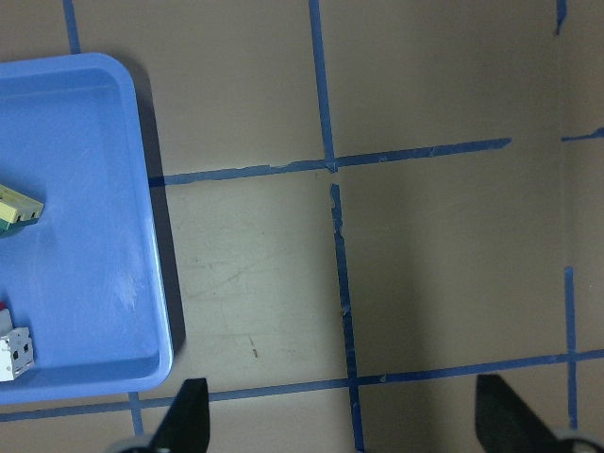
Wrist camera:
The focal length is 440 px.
[request] how far is the blue tray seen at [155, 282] off the gripper centerline, left or right? A rough figure will do.
[reply] I'd say 161 mm to the left.
[request] How far past the fingertips, in the pointing direction, is the blue tray? A rough figure will do.
[reply] 266 mm more.
